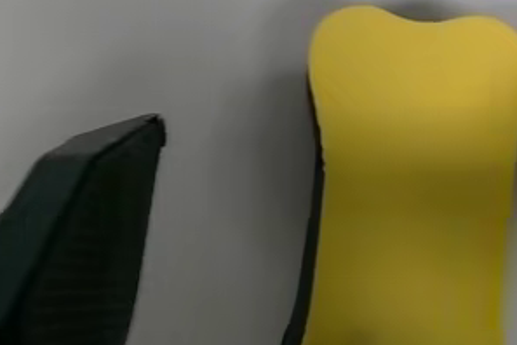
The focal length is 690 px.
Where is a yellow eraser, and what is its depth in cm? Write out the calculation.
Position in the image: (406, 237)
Edge pixels: (318, 234), (507, 251)
Apparent size = √((507 - 318)² + (251 - 234)²) = 190 px
Real size ≈ 3.2 cm
Depth = focal length × real size / apparent size = 690 × 3.2 / 190 = 11.6 cm
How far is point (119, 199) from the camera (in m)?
0.083
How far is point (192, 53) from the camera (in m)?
0.142
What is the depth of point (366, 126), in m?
0.119
